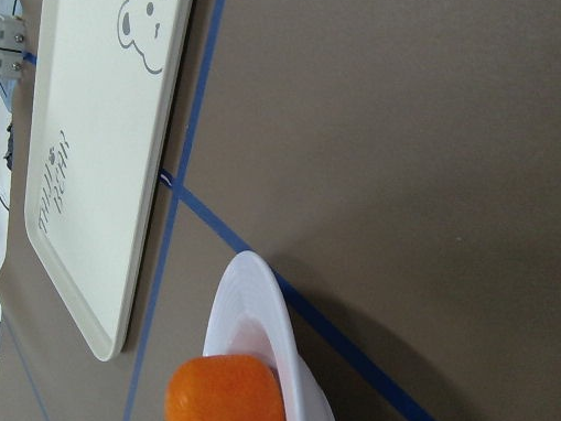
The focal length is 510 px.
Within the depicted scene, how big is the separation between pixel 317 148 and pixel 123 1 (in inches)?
9.50

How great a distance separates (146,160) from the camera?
1.245ft

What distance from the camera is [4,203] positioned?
111.5 centimetres

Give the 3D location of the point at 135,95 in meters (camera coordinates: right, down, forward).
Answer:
(-0.111, -0.088, 0.388)

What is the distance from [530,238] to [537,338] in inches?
1.35

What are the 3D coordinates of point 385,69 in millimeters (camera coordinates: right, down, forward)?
(44, -59, 219)

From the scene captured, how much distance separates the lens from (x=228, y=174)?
0.305m

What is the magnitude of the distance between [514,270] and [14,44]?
1.949ft

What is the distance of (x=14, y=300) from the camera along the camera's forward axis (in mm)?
687

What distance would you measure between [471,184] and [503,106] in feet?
0.096

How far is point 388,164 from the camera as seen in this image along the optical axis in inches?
8.63

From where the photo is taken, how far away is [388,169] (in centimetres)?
21.9

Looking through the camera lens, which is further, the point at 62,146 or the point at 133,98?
the point at 62,146

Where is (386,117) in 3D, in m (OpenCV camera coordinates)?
(0.045, -0.039, 0.220)

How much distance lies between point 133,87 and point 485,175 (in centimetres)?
28.6

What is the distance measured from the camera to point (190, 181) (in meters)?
0.338

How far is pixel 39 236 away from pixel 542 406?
549 mm

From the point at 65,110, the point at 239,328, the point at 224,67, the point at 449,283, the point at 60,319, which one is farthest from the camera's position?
the point at 60,319

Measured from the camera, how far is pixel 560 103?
0.169m

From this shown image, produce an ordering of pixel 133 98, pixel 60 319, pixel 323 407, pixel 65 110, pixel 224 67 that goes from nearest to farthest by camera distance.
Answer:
pixel 323 407
pixel 224 67
pixel 133 98
pixel 65 110
pixel 60 319

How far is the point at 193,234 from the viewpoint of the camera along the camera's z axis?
1.106 feet

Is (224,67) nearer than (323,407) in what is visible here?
No

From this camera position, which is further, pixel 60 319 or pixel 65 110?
pixel 60 319
